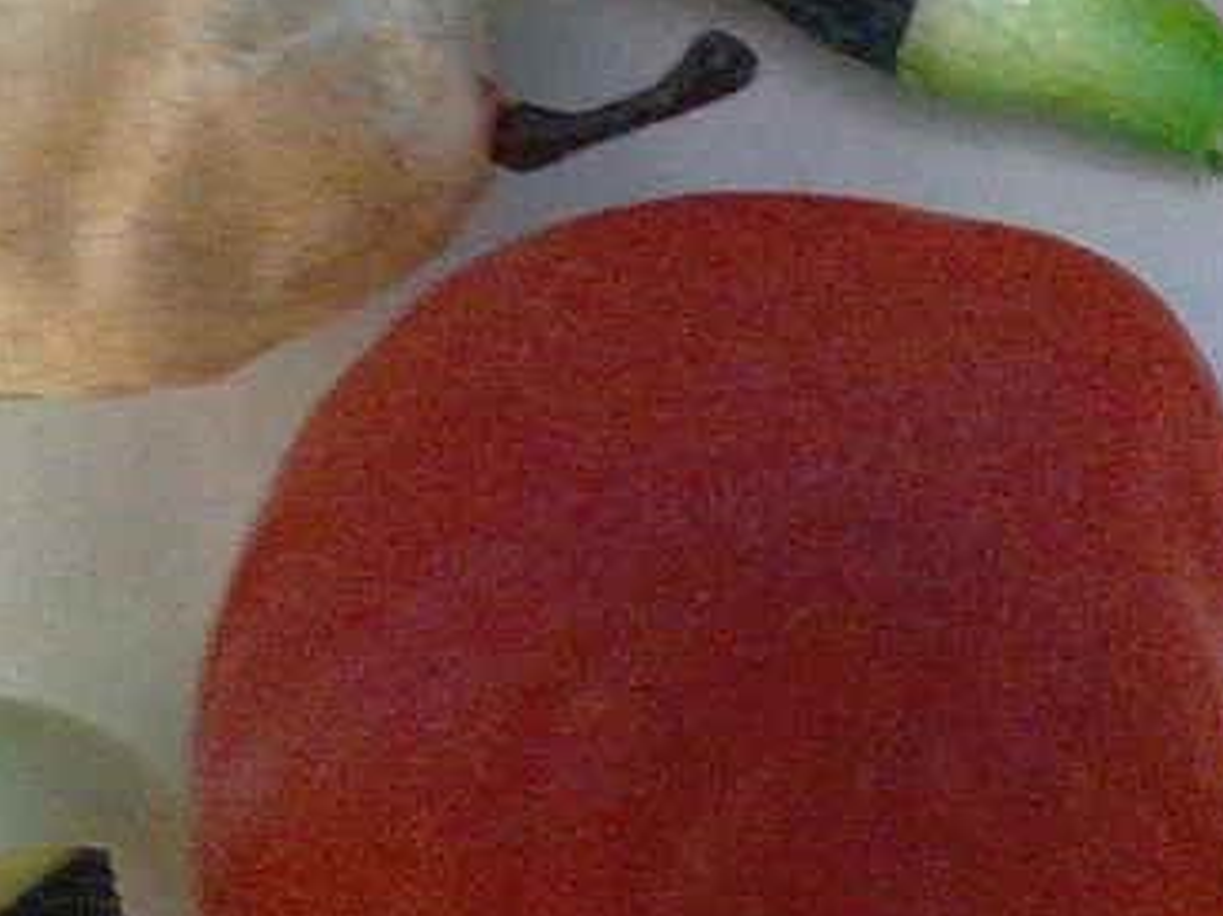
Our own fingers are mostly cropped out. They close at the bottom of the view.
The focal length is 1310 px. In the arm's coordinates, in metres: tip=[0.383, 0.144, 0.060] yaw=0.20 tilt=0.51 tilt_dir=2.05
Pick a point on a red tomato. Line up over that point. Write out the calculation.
Red tomato: at (724, 764)
Going straight down, the gripper lands at: (707, 914)
Offset right in the image ≈ 0.006 m
Offset up in the image ≈ 0.018 m
Image right, in the arm's axes = (cos(yaw), sin(yaw)) = (cos(0.20), sin(0.20)) = (0.980, 0.199)
Image up, in the arm's axes = (-sin(yaw), cos(yaw)) = (-0.199, 0.980)
Move = offset right × image right + offset up × image up = 0.006 × (0.980, 0.199) + 0.018 × (-0.199, 0.980) = (0.002, 0.019) m
New position = tip + move = (0.383, 0.144) + (0.002, 0.019) = (0.385, 0.163) m
Length of the move = √(0.002² + 0.019²) = 0.019 m
Already lined up (within 0.02 m)? 0.019 < 0.02, so yes
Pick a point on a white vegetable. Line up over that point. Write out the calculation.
White vegetable: at (144, 24)
Going straight down, the gripper lands at: (707, 914)
Offset right in the image ≈ -0.034 m
Offset up in the image ≈ 0.061 m
Image right, in the arm's axes = (cos(yaw), sin(yaw)) = (cos(0.20), sin(0.20)) = (0.980, 0.199)
Image up, in the arm's axes = (-sin(yaw), cos(yaw)) = (-0.199, 0.980)
Move = offset right × image right + offset up × image up = -0.034 × (0.980, 0.199) + 0.061 × (-0.199, 0.980) = (-0.045, 0.053) m
New position = tip + move = (0.383, 0.144) + (-0.045, 0.053) = (0.338, 0.197) m
Length of the move = √((-0.045)² + 0.053²) = 0.070 m
Already lined up (within 0.02 m)? 0.070 ≥ 0.02, so no
